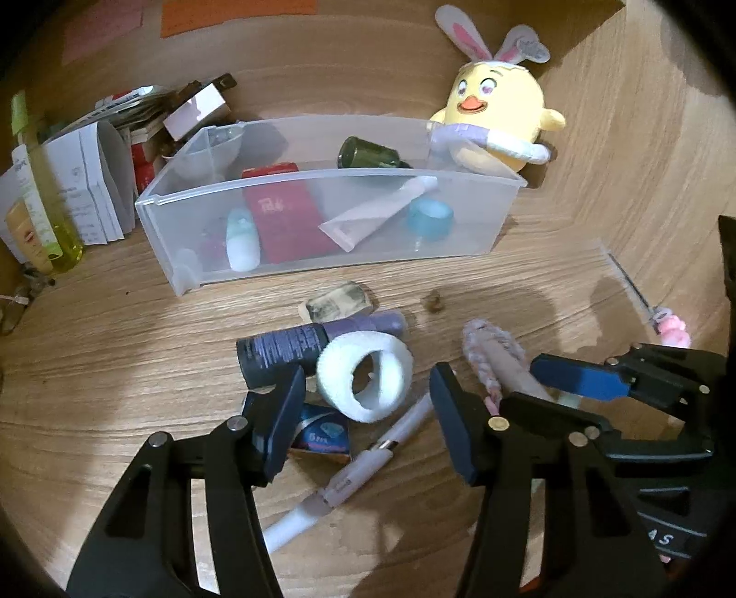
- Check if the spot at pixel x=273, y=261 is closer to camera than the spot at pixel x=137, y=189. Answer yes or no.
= yes
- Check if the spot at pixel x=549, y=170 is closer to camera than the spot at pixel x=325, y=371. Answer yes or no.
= no
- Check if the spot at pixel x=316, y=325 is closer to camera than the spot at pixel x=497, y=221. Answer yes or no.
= yes
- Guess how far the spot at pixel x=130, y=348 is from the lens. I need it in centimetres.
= 13.6
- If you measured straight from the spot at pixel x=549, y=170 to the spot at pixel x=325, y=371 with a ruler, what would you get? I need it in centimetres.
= 42.6
